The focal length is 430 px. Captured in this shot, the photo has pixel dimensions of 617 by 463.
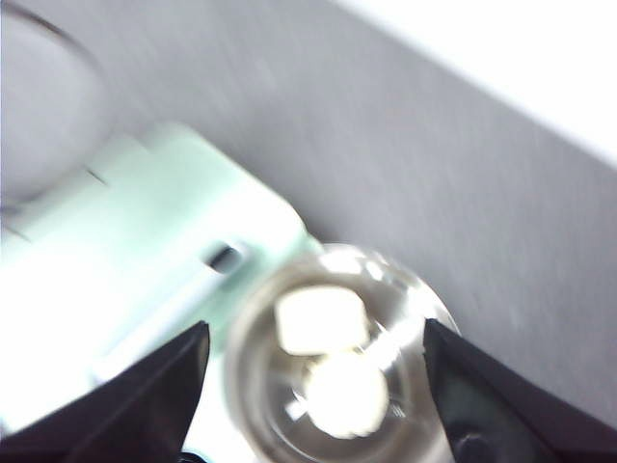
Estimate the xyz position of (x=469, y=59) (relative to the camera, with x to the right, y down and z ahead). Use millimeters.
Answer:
(214, -238, 609)

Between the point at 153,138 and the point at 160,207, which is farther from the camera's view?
the point at 153,138

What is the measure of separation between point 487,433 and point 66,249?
34.0 cm

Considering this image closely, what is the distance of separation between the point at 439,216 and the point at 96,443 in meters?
0.464

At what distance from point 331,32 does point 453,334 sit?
23.75 inches

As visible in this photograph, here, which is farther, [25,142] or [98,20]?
[98,20]

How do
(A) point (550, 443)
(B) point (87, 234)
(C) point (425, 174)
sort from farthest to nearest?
(C) point (425, 174) > (B) point (87, 234) > (A) point (550, 443)

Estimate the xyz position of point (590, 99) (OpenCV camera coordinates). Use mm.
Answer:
(339, -161, 540)

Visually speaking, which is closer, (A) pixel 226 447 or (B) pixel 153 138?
(A) pixel 226 447

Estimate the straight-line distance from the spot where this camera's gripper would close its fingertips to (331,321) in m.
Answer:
0.173

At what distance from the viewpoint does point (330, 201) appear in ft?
1.612

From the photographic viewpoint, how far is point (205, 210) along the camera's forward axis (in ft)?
1.201

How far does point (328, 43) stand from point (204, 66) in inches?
6.88

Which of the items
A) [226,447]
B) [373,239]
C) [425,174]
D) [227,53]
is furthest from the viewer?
[227,53]

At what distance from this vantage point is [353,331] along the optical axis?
0.295 metres

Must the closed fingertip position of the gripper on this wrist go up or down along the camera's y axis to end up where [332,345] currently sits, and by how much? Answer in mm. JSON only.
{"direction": "down", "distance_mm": 47}

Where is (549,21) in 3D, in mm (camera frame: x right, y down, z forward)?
(270, -241, 504)

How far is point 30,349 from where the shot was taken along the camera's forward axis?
29.9cm

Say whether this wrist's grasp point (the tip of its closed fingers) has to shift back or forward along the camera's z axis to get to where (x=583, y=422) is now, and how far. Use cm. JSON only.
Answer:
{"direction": "back", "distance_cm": 5.1}

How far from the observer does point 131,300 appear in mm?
323

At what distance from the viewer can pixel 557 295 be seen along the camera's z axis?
463 mm

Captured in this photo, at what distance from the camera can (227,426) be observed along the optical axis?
321mm

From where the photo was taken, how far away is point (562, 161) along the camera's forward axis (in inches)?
21.77

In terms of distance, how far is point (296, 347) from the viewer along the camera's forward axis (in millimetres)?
299

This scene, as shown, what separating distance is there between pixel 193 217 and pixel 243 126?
205mm

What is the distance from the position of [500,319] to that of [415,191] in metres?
0.168

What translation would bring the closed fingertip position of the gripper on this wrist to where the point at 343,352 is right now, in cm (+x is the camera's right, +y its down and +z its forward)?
(1.7, 5.2, 16.5)
